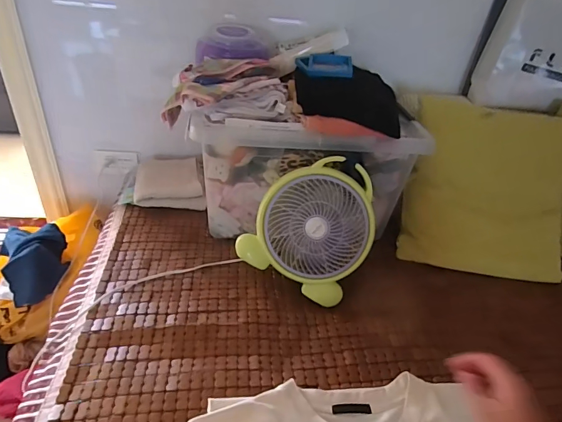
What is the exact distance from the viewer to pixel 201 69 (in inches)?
33.31

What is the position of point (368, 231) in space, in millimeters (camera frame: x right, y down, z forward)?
(158, 38, 714)

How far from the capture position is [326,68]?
2.681 feet

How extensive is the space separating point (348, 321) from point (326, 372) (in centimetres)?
12.1

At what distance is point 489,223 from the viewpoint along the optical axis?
103.3 cm

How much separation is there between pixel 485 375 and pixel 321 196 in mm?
369

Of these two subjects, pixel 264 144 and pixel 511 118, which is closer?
pixel 264 144

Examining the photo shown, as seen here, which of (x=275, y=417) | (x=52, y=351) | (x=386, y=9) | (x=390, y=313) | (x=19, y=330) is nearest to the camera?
(x=275, y=417)

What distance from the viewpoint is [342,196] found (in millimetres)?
708

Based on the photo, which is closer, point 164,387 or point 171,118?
point 164,387

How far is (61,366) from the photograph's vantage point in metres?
0.634

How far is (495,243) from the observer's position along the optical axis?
3.379 ft

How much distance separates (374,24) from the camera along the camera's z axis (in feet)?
4.817

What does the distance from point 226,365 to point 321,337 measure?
0.177 m

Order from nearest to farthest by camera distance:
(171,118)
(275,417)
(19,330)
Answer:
1. (275,417)
2. (171,118)
3. (19,330)

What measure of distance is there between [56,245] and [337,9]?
4.127 ft

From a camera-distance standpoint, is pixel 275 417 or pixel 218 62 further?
pixel 218 62

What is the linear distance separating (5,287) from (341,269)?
76.4 centimetres

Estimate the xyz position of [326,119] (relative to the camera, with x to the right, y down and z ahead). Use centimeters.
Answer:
(8.6, -17.3, 75.5)

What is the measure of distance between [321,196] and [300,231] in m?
0.073

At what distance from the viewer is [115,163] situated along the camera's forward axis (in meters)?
1.118

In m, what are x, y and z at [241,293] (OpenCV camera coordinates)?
(-0.073, 0.156, 0.746)

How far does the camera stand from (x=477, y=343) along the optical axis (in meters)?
0.708
